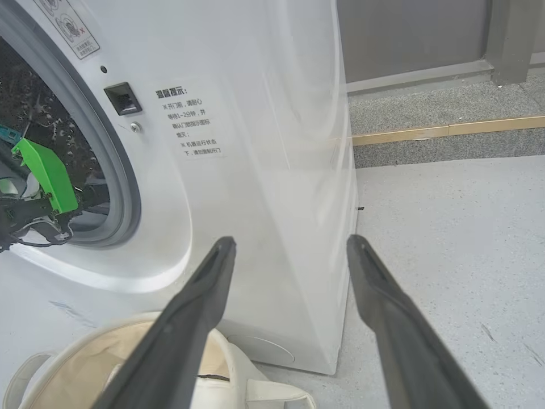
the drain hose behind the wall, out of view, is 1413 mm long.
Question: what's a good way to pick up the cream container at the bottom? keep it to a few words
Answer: lift it by its handles

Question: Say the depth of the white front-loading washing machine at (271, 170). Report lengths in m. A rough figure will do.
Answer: 0.22 metres

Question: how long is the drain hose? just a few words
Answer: 1413 mm long

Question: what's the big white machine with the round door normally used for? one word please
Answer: washing

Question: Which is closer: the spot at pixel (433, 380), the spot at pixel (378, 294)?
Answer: the spot at pixel (433, 380)

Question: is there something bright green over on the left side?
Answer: yes, there is

